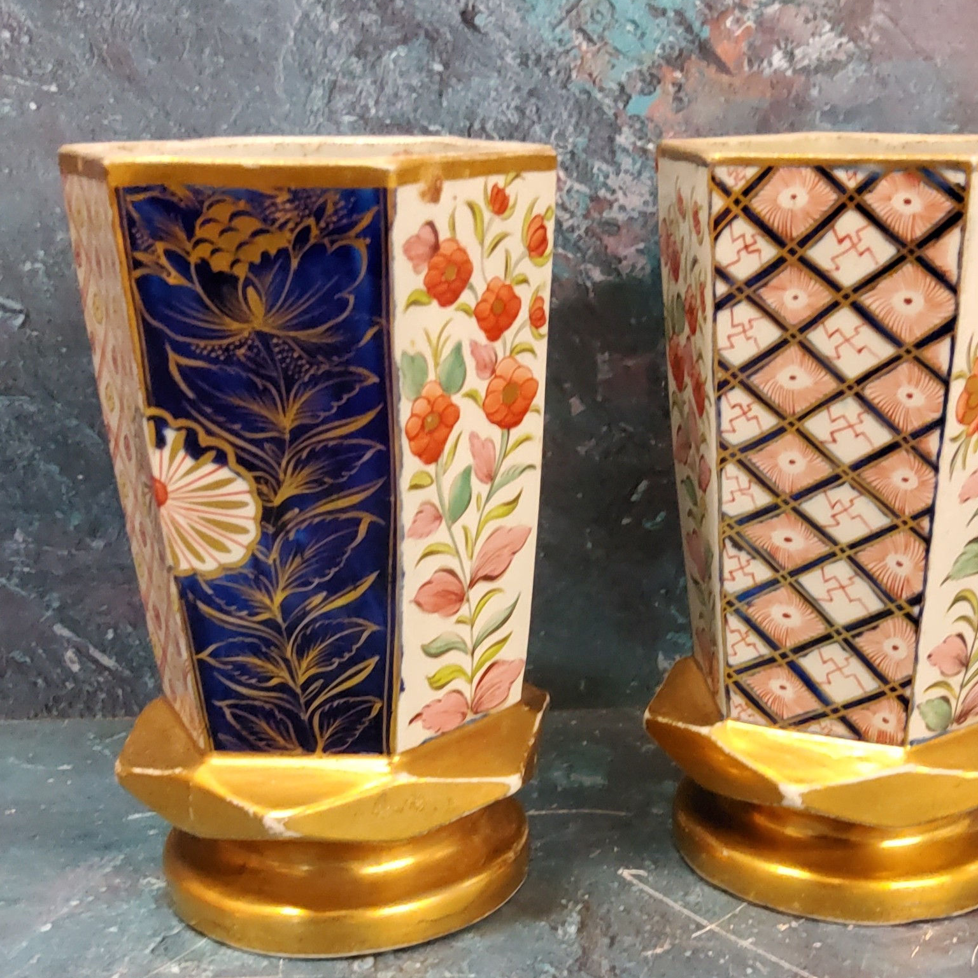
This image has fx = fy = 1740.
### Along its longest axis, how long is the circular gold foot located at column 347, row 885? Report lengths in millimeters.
67mm or so.

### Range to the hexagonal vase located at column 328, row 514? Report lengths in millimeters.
I'd say 307mm.

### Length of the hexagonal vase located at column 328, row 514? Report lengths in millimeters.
Roughly 146mm.

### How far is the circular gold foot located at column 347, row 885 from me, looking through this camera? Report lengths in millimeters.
It's 326mm away.

